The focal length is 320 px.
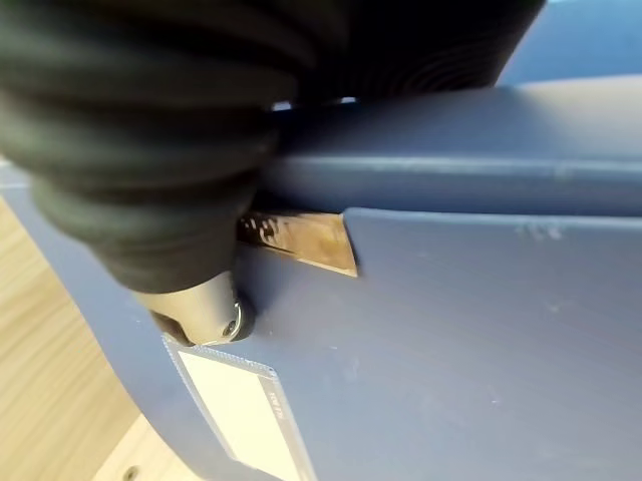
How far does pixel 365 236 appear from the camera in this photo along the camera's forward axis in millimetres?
68

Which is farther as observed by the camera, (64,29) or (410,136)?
(410,136)

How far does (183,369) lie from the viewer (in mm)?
135

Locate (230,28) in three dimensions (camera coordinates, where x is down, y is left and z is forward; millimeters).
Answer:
(-35, 12, 48)

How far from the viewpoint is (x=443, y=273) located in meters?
0.065

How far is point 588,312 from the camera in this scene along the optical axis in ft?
0.192

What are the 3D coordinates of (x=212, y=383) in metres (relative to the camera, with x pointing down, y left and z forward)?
(0.054, 0.040, 0.131)

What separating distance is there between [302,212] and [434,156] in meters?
0.030

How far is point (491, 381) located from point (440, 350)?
1.4cm

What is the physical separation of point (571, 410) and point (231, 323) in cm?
8.6

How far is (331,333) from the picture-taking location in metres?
0.089

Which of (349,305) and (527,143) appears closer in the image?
(527,143)

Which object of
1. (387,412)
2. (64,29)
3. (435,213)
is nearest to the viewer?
(64,29)

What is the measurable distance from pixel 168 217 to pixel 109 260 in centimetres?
2.0

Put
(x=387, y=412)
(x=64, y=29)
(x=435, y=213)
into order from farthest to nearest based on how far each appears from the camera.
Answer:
(x=387, y=412)
(x=435, y=213)
(x=64, y=29)

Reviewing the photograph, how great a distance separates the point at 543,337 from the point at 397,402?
1.76 inches

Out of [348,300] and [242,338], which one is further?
[242,338]

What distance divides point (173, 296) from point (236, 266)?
0.018 meters

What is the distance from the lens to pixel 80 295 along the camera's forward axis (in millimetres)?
146

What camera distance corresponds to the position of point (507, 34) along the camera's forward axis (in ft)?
0.219

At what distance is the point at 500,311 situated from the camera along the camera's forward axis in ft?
0.210

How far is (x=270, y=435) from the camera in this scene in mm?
134

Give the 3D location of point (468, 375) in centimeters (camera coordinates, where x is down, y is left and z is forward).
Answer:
(2.9, -3.9, 7.5)
